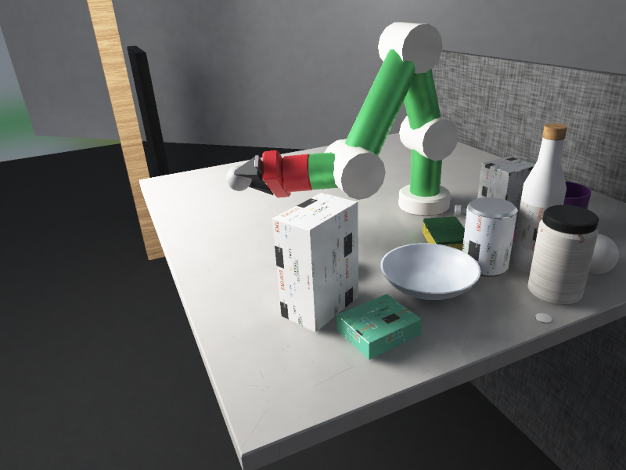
**Question:** Along the viewing direction, how far away is the jar at x=563, y=254? Round it. Answer in a sentence.
**Answer:** I'd estimate 65 cm.

**Question:** Distance of the box at x=379, y=326 from camera < 90 cm? Write 1 for yes and 0 for no.
**Answer:** 1

**Question:** What distance separates the ball at x=237, y=180 from the camera? Round it. Answer in a sentence.
**Answer:** It's roughly 83 cm from the lens.

**Question:** does the camera sit more than 80 cm from the spot at x=57, y=464
Write 1 for yes and 0 for no.
**Answer:** 1

**Question:** Camera distance of the bowl at x=430, y=270? Round it. Answer in a sentence.
**Answer:** It's 79 cm away.

**Question:** Depth reading at the spot at x=127, y=306? Round it. Answer in a sentence.
**Answer:** The spot at x=127, y=306 sits about 224 cm away.

